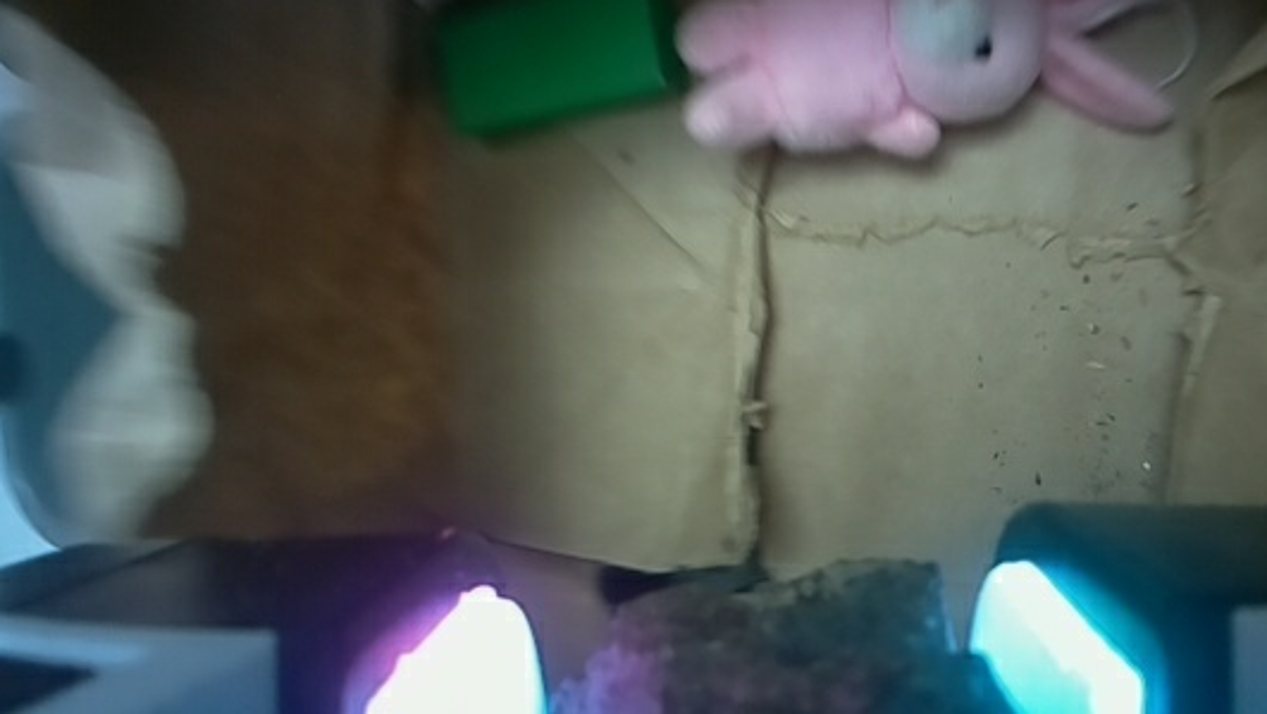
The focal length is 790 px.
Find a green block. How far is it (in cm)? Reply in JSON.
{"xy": [576, 46], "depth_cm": 19.5}
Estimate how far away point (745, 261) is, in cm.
21.2
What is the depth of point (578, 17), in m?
0.194
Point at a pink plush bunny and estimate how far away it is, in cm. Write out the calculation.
Position in the image: (862, 44)
Endpoints: (686, 14), (1082, 34)
Size in the image = √((1082 − 686)² + (34 − 14)²) = 397 px
Real size ≈ 9.0 cm
Distance from the camera = focal length × real size ÷ size in the image = 790 × 9.0 ÷ 397 = 17.9 cm
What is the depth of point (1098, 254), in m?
0.193
